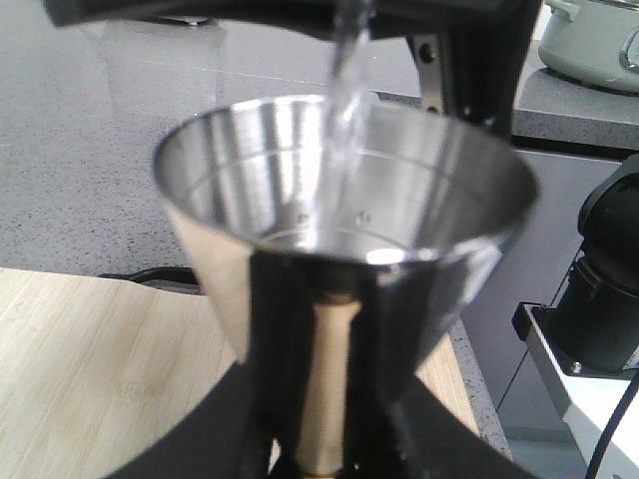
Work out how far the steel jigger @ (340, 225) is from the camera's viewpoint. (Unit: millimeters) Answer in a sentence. From the lens, the steel jigger @ (340, 225) is about 132 mm away.
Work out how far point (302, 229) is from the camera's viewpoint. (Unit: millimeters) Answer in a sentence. From the lens, point (302, 229) is about 131 mm away.
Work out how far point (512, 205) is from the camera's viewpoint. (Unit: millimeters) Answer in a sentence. From the lens, point (512, 205) is about 94 mm away.
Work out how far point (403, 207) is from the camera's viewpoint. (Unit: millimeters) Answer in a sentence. From the lens, point (403, 207) is about 124 mm away.
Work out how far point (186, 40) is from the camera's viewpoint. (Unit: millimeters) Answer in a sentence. From the lens, point (186, 40) is about 763 mm away.
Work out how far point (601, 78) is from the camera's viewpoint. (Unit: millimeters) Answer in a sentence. From the lens, point (601, 78) is about 796 mm away.
